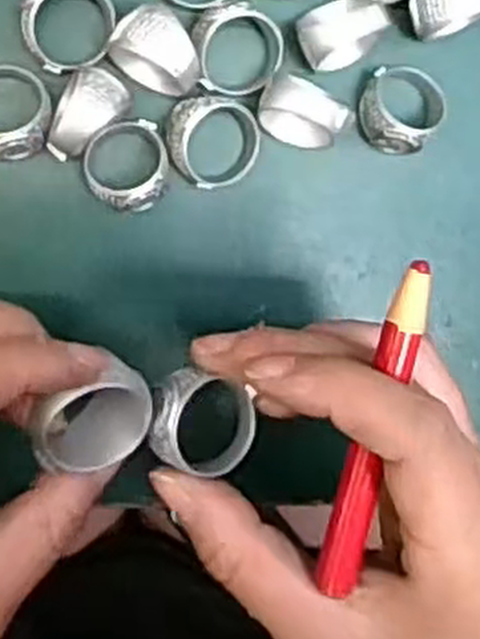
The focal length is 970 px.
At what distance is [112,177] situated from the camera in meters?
0.28

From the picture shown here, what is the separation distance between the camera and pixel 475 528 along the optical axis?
0.20 meters

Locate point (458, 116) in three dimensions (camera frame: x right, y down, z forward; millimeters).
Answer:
(68, -63, 294)

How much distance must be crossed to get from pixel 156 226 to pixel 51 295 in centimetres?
3.7

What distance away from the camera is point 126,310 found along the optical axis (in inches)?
11.37

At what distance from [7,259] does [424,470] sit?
0.14 meters

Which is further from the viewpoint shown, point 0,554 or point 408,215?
point 408,215

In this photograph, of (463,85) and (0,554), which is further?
(463,85)

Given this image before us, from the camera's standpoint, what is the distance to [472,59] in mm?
293

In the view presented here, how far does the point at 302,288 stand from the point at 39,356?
11.4 cm

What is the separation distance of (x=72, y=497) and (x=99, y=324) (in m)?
0.07

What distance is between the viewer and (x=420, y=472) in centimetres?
19.8

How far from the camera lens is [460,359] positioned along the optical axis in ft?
1.01

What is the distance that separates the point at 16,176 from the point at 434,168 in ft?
0.41

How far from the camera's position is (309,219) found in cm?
29.4

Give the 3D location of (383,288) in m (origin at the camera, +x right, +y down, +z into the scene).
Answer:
(0.044, -0.010, 0.299)

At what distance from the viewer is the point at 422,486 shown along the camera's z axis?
0.20 metres

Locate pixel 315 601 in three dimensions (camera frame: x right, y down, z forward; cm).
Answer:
(1.7, 6.1, 22.2)

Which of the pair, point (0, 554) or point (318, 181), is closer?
point (0, 554)

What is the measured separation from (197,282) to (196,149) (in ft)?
0.13

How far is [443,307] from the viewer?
1.004ft
